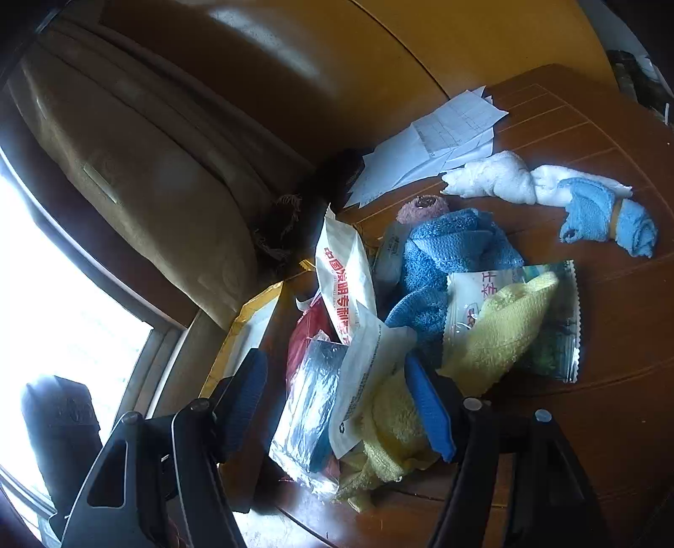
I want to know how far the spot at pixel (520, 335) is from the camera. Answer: Depth: 96 mm.
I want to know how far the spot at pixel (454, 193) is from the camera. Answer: Depth: 235 mm.
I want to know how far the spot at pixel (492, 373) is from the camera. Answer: Depth: 101 mm.
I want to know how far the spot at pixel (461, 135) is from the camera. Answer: Depth: 309 mm.
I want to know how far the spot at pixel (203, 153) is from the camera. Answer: Depth: 444 mm.
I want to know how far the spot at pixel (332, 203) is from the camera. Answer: Depth: 528 mm.
